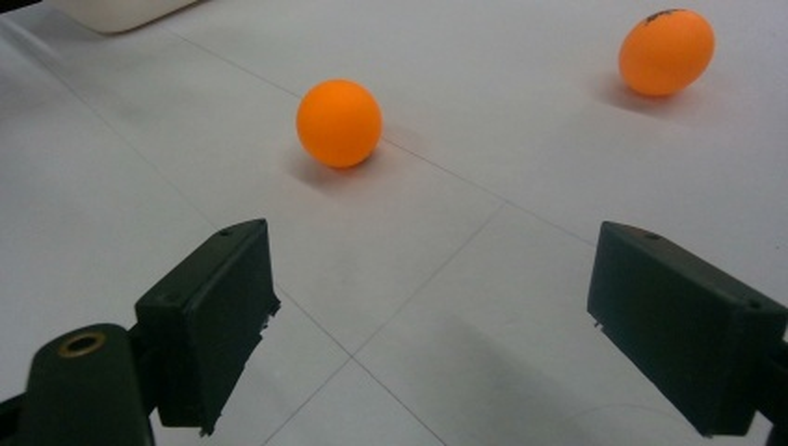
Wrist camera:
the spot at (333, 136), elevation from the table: 1 inch.
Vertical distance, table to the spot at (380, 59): 0 inches.
